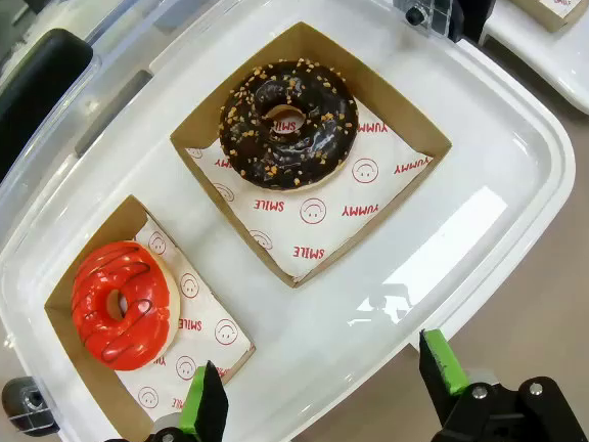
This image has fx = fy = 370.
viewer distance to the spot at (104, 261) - 23.7 cm
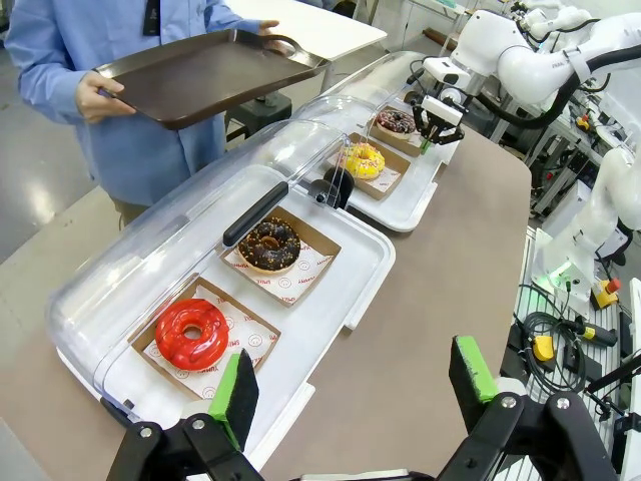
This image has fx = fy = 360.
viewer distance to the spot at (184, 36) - 53.7 cm
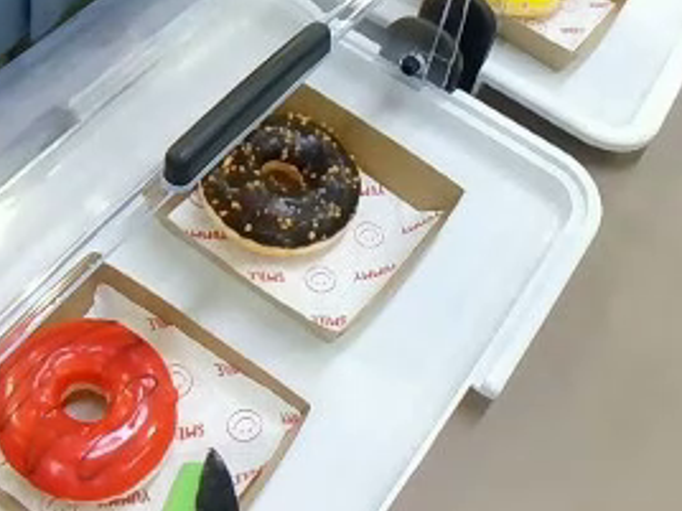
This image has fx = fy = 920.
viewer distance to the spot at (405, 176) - 55.3 cm
